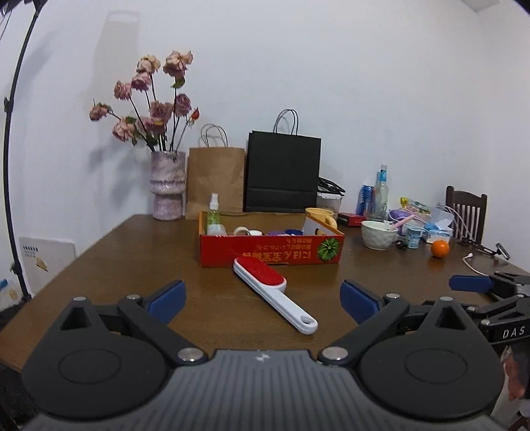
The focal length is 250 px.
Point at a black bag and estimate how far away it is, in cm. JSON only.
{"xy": [282, 165], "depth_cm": 84.7}
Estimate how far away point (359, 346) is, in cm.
6.2
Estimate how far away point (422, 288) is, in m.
0.45
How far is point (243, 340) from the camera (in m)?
0.29
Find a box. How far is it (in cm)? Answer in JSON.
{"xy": [321, 243], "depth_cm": 54.9}
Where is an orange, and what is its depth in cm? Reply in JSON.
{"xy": [440, 249], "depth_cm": 62.7}
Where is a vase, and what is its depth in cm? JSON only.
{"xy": [168, 165], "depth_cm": 77.1}
